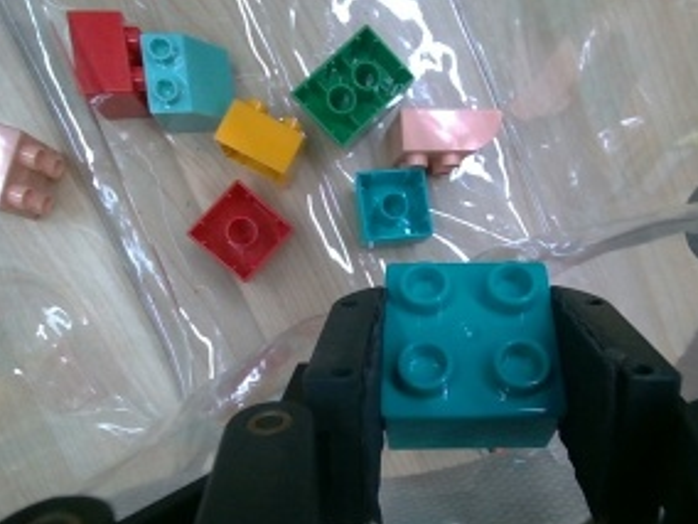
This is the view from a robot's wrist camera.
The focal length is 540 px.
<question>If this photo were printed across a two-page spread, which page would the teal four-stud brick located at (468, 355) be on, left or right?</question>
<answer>right</answer>
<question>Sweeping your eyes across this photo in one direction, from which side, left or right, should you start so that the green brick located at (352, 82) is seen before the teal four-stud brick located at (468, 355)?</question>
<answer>left</answer>
